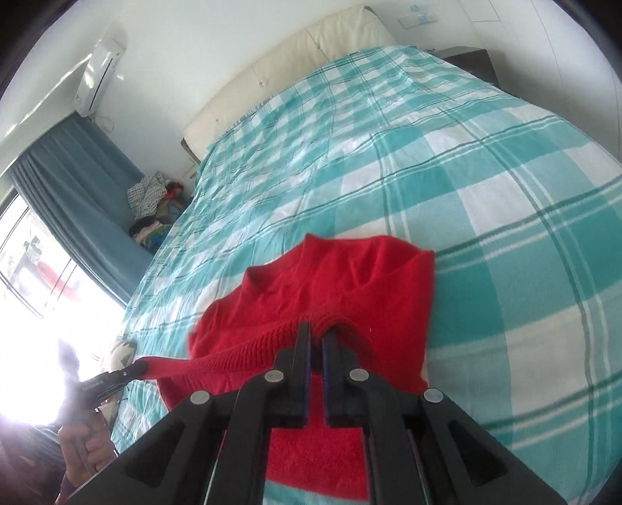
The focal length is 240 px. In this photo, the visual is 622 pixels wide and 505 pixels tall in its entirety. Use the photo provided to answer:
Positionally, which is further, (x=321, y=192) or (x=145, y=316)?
(x=145, y=316)

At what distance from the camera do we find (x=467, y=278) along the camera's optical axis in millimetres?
189

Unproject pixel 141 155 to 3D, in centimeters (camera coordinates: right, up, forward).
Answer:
(-180.0, 116.1, 180.8)

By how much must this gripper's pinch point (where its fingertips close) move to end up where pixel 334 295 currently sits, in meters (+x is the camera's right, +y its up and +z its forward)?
(0.021, 0.004, 0.140)

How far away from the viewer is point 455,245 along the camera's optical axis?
21.4cm

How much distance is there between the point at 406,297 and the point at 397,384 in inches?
3.12

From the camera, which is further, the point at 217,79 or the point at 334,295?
the point at 217,79

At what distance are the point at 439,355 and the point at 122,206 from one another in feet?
8.90

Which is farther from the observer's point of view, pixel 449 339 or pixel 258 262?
pixel 258 262

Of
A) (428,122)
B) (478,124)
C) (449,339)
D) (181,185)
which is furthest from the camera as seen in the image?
(181,185)

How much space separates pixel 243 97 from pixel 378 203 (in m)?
1.47

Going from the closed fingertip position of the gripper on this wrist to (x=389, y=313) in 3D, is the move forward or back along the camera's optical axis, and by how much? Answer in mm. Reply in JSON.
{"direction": "forward", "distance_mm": 80}

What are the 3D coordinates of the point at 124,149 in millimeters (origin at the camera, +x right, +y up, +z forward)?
(-2070, 1281, 1744)

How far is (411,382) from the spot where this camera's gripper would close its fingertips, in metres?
0.10

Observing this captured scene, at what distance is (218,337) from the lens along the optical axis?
1.193 feet

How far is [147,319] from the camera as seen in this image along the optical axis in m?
0.69

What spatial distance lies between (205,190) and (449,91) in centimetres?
141.5

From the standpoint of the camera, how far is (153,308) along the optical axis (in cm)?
72.0

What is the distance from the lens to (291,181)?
0.62m

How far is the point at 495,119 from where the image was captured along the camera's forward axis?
0.26m

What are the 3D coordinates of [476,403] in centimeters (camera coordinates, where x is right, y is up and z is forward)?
(12.6, -10.6, 13.2)

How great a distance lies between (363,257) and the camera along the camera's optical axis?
26.8 centimetres

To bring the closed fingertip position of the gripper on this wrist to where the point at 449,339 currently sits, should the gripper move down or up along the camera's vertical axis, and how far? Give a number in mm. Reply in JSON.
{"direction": "down", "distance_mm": 26}

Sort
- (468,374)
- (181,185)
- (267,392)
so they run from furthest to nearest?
(181,185)
(468,374)
(267,392)

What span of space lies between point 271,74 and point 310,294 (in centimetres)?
147.1

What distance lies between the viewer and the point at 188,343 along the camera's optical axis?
40.8 centimetres

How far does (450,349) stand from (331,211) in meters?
0.28
